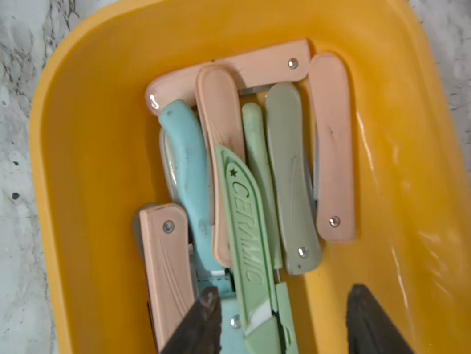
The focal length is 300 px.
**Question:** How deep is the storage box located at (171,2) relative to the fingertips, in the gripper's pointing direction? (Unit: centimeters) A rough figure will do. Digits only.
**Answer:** 7

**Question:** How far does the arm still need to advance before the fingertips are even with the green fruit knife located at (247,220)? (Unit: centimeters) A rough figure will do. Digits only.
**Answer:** 5

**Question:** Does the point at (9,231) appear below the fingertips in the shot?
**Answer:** no

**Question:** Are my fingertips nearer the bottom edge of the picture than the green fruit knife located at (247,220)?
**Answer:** yes

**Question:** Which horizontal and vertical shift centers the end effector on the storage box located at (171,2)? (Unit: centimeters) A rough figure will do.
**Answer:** left 4 and up 8

